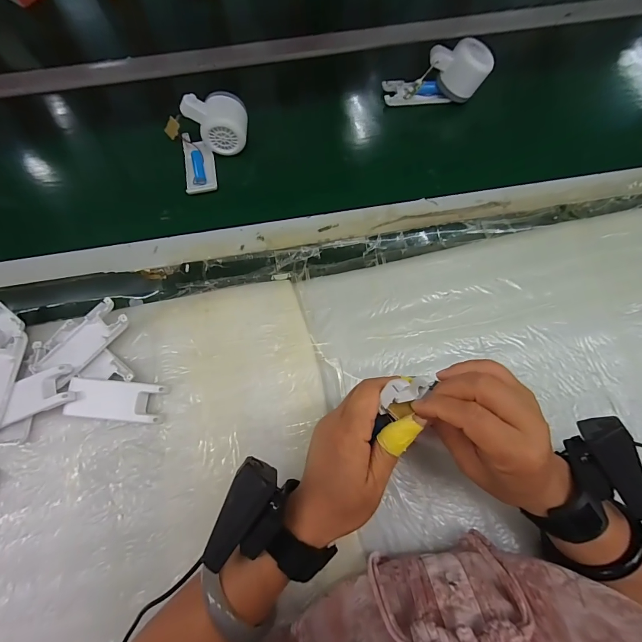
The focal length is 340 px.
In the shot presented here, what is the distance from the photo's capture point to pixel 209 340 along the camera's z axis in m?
0.37

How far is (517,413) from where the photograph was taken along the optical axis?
0.22 m

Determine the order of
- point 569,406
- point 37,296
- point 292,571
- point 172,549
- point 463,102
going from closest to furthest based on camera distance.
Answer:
point 292,571, point 172,549, point 569,406, point 37,296, point 463,102

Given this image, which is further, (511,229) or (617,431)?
(511,229)

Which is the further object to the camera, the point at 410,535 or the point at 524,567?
the point at 410,535

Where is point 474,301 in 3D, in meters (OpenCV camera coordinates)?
(0.178, -0.022, 0.389)

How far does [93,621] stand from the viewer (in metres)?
0.29

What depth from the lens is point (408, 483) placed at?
329 millimetres

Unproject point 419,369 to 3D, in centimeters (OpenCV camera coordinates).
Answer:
(10.8, 5.3, 36.8)

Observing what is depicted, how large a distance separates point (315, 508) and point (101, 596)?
0.23 m

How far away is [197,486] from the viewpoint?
12.70 inches

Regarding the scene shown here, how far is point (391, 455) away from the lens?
23.7cm

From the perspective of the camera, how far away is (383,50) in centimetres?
73.1

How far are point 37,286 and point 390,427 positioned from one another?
1.372 feet

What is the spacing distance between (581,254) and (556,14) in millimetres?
469

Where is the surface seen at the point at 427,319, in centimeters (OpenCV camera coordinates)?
(12.2, -0.1, 38.6)

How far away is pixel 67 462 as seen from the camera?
1.109 ft

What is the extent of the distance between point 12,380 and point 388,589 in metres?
0.40

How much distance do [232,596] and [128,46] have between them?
95.8 cm

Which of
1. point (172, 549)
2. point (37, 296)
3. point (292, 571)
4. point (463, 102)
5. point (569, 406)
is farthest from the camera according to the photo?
point (463, 102)

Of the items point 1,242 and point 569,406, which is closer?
point 569,406

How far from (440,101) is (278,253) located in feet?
1.13

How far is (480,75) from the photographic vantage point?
1.514 feet
